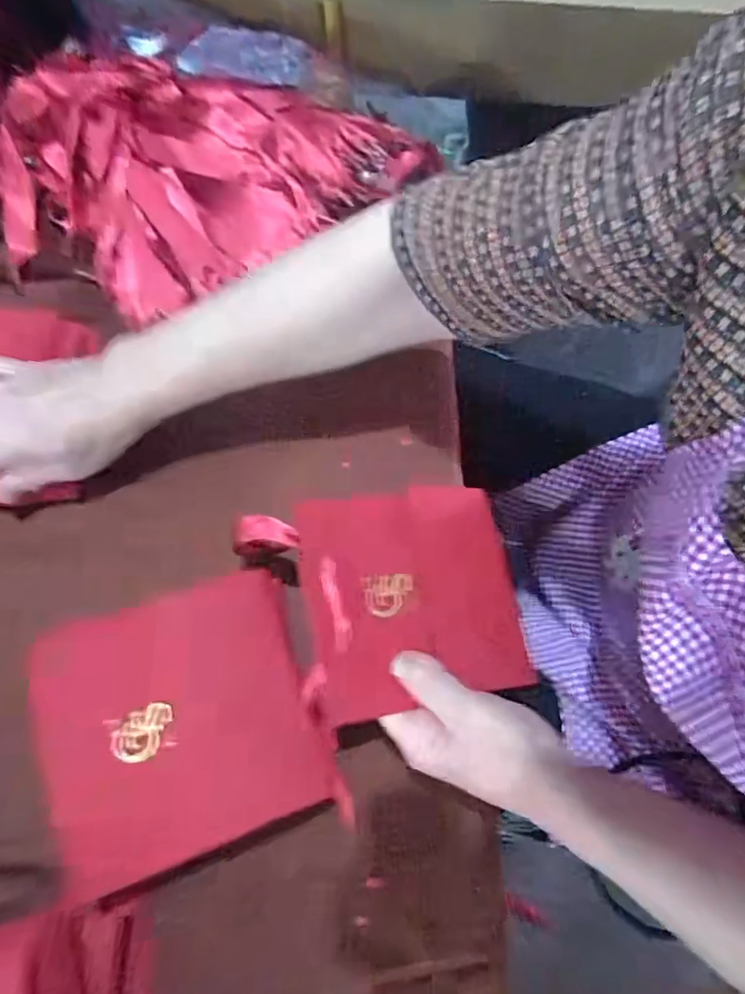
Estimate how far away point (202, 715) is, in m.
0.314
